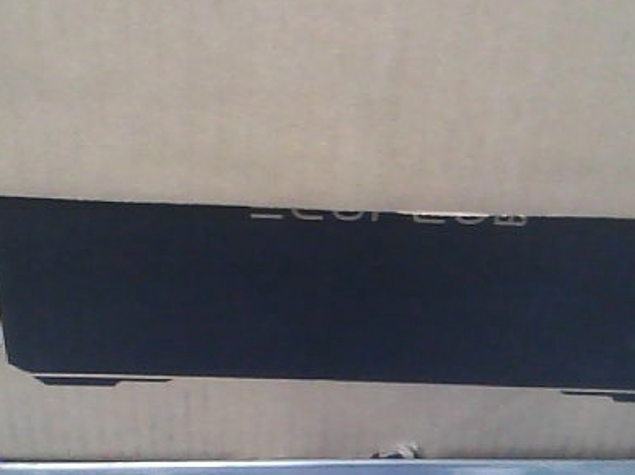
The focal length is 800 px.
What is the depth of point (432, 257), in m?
0.249
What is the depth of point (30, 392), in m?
0.278
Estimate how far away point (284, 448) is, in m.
0.292
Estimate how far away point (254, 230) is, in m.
0.245
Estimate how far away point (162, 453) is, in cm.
29.3
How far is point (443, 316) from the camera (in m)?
0.260
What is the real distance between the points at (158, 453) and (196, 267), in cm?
8.3
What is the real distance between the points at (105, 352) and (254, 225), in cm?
7.0
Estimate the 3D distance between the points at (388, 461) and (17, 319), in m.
0.141
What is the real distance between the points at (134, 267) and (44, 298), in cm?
3.1
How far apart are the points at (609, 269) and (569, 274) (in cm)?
1.3
